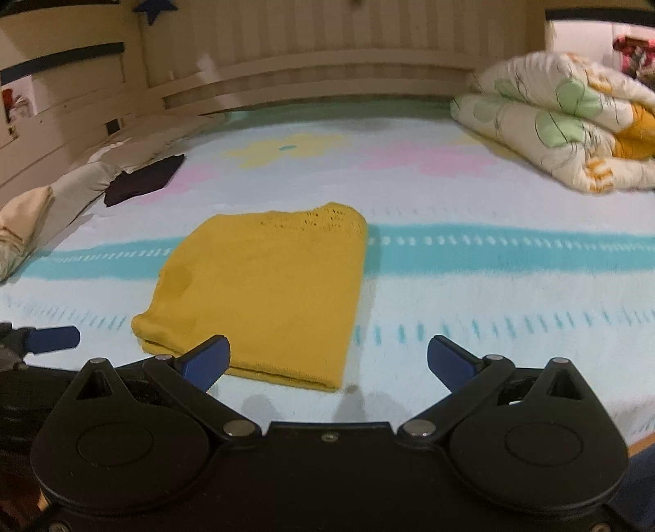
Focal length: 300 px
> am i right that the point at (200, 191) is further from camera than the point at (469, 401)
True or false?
true
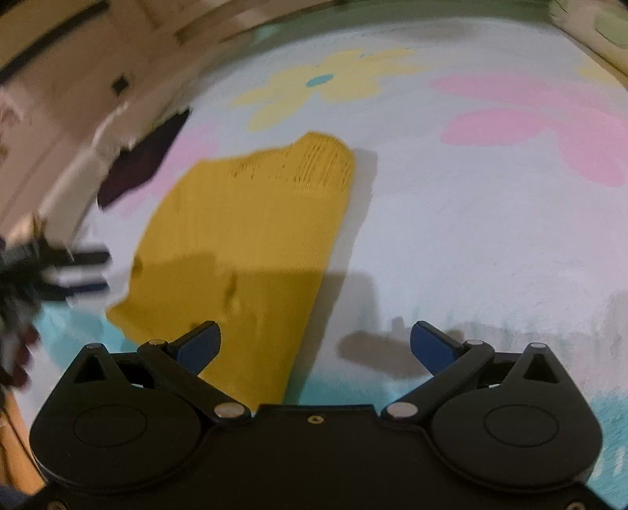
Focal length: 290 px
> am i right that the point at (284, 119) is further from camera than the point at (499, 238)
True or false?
true
